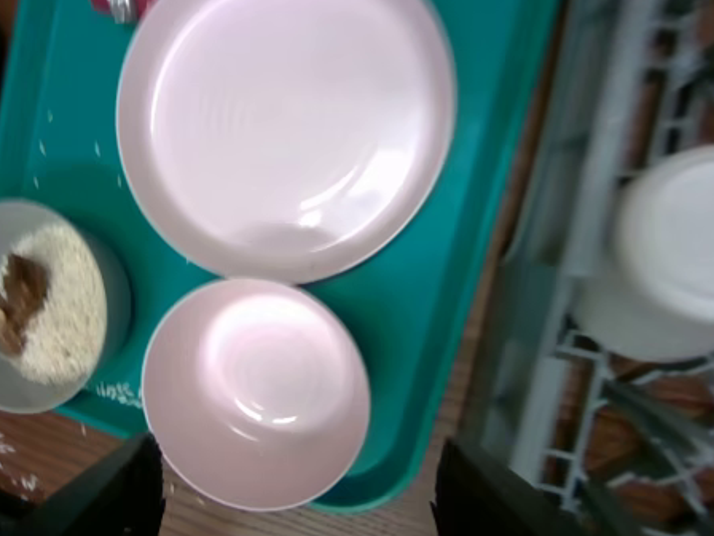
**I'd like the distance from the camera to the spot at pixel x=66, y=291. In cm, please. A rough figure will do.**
30 cm

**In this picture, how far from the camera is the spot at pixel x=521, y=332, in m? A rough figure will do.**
0.22 m

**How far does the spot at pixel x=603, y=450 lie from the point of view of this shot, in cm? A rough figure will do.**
28 cm

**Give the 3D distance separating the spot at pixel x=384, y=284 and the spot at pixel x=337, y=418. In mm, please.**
78 mm

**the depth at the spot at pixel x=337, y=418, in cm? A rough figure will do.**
28 cm

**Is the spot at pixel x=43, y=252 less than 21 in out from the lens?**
yes

